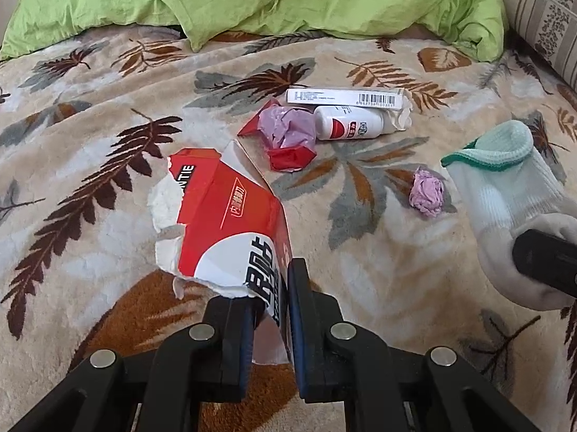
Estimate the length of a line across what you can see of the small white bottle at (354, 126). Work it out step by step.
Physical span ≈ 2.9 cm
Edge pixels: (354, 106), (355, 139)
Span in pixels = sqrt((355 - 354)^2 + (139 - 106)^2) = 33 px
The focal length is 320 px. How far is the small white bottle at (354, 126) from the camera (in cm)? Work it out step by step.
Depth = focal length * physical span / span in pixels = 320 * 2.9 / 33 = 28.1 cm
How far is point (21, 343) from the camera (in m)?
0.128
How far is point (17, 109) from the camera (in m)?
0.343
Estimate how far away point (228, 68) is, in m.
0.388
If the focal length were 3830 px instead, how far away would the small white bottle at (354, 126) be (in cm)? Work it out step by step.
Depth = focal length * physical span / span in pixels = 3830 * 2.9 / 33 = 336.6 cm
